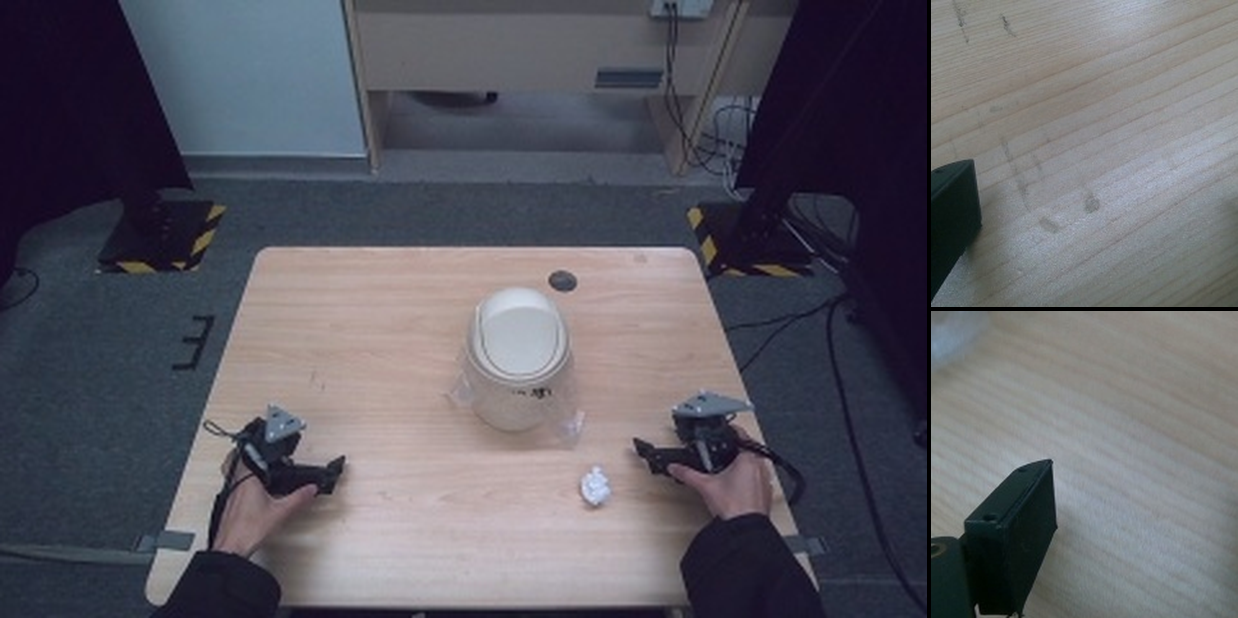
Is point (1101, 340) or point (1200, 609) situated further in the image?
point (1101, 340)

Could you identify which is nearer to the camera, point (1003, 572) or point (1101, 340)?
point (1003, 572)

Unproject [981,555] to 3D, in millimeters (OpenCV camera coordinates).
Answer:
(-20, 18, 68)

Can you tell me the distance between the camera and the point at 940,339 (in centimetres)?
13.9

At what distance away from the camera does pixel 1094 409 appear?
0.132m

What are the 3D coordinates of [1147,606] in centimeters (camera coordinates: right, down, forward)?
(2.0, 4.5, 9.9)

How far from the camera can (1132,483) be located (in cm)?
11.7

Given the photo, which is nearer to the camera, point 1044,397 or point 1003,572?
point 1003,572

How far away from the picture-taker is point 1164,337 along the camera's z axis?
14.4cm

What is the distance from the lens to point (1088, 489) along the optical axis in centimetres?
11.8

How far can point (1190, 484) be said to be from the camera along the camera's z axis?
4.48 inches

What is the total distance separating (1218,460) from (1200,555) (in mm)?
37

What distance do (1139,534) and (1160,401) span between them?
5.6cm

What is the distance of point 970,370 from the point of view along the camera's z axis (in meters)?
0.148

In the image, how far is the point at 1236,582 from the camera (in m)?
0.099

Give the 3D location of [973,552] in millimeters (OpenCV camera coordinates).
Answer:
(-22, 17, 68)

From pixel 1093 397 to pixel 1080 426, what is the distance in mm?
15

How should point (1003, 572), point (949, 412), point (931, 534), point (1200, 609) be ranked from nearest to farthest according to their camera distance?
point (1003, 572), point (1200, 609), point (931, 534), point (949, 412)

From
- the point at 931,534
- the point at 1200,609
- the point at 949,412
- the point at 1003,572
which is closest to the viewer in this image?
the point at 1003,572

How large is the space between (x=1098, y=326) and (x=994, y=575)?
12.4cm

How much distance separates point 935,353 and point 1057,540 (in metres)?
0.092

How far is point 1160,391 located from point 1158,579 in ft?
0.248

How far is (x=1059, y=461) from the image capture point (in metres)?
0.124
